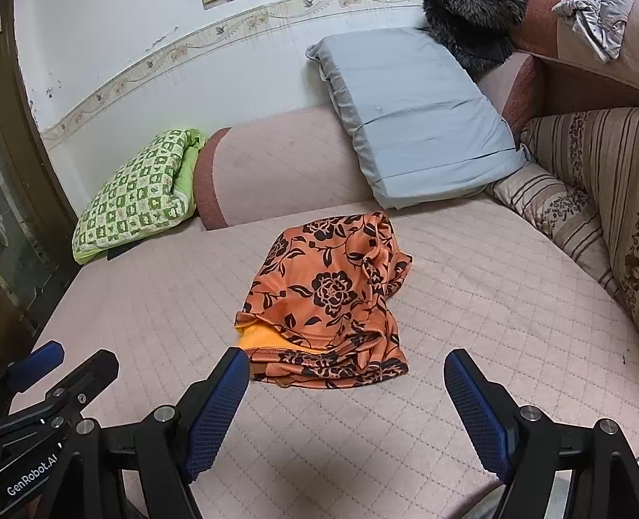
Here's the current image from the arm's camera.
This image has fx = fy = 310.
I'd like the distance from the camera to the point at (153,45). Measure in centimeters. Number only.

79.5

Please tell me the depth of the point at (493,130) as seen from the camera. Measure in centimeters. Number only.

56.6

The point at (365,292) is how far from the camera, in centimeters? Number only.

40.1

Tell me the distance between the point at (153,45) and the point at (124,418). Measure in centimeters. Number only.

116.6

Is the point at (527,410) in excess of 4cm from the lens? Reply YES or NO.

YES

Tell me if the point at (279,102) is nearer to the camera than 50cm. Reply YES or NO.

NO

